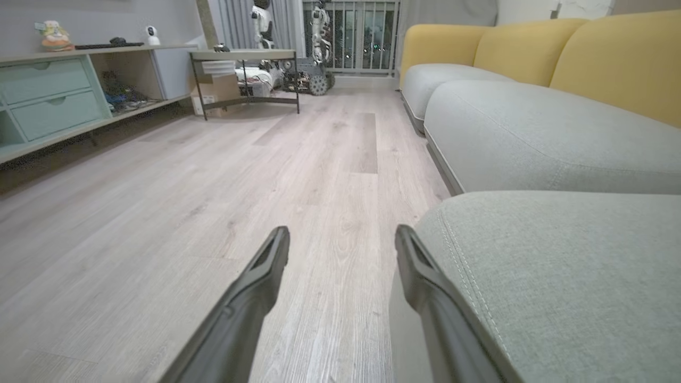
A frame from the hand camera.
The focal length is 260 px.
Depth comparison of the spot at pixel (625, 118) and the spot at pixel (624, 88): the farther is the spot at pixel (624, 88).
Looking through the camera, the spot at pixel (397, 47) is about 334.9 centimeters away.
Measured from the camera, the spot at pixel (262, 79) is 282.5 centimeters away.
From the lens, the spot at pixel (199, 299) is about 63.3 centimeters away.
The spot at pixel (610, 73) is at a depth of 101.3 centimeters.
From the viewpoint of this photo, the spot at pixel (554, 367) is 17.2 centimeters away.
